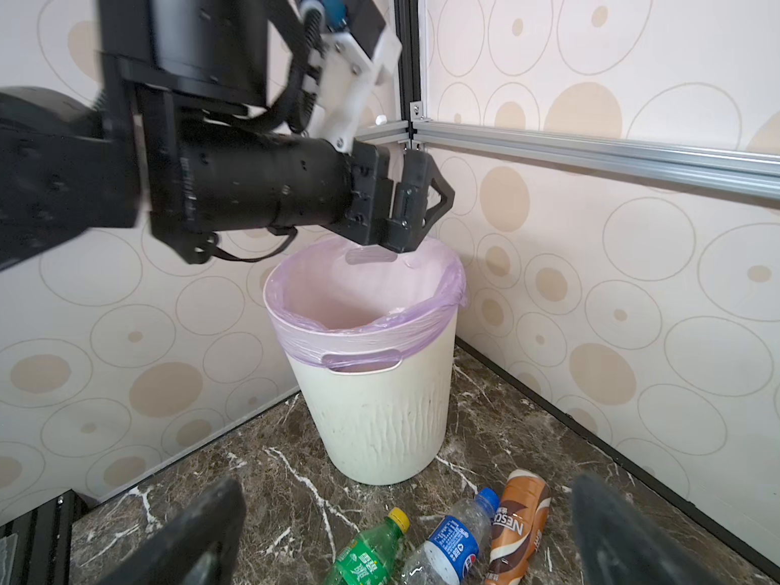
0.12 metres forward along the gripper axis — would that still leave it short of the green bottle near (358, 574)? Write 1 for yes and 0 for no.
1

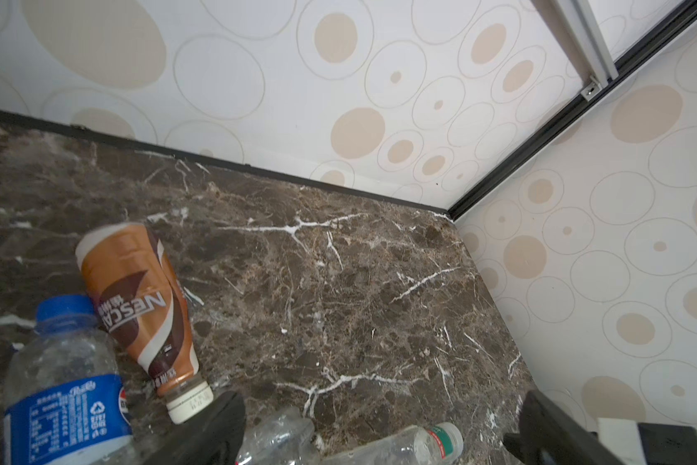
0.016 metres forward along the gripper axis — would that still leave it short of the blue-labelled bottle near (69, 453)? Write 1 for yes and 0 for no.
1

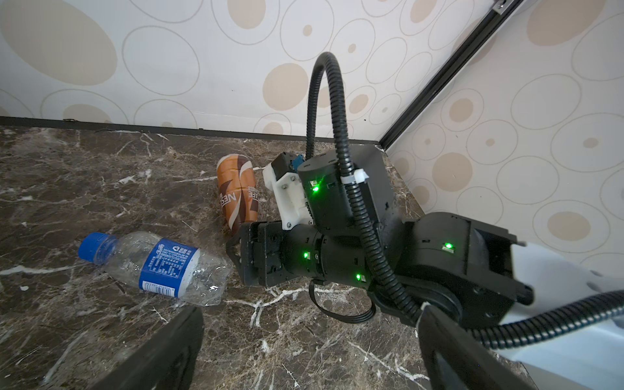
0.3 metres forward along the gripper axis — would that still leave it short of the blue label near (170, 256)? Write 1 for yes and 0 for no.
0

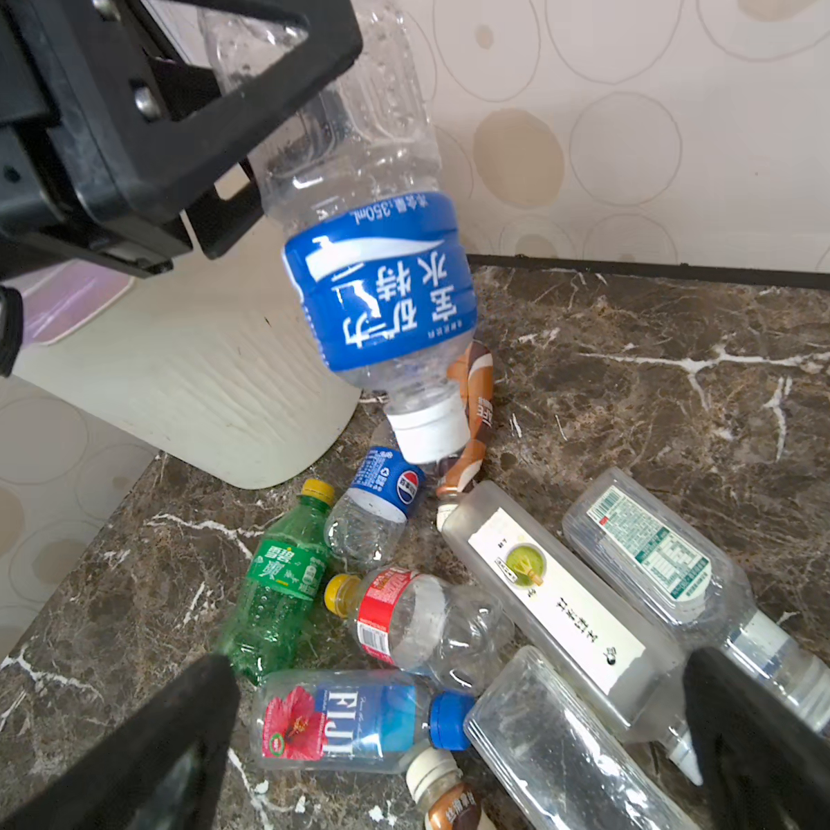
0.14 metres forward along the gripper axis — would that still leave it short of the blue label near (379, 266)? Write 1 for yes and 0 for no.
0

